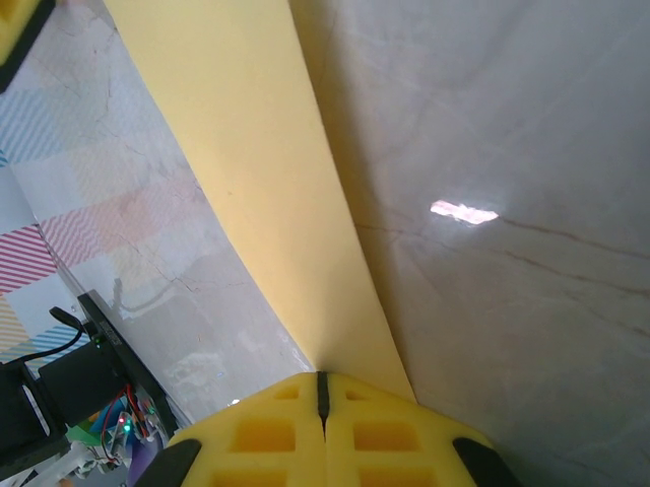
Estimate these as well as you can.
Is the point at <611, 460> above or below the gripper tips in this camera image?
In the camera image, the point at <611, 460> is below the gripper tips.
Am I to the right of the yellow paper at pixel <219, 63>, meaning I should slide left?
yes
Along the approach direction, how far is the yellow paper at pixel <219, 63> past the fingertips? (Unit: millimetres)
10 mm in the pointing direction.
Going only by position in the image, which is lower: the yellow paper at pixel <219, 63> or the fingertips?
The fingertips are lower in the image.
